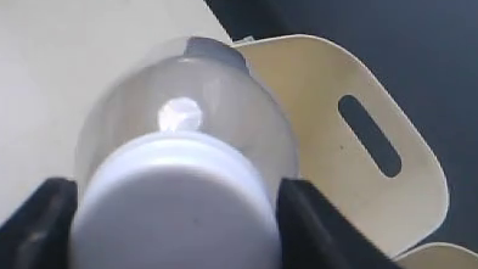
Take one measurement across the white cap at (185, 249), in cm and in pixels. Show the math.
Physical size ≈ 3.5 cm
Endpoints: (71, 249), (280, 249)
Size in pixels = 280 - 71 = 209 px
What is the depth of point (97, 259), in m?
0.099
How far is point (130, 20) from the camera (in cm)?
64.1
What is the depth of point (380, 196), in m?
0.487
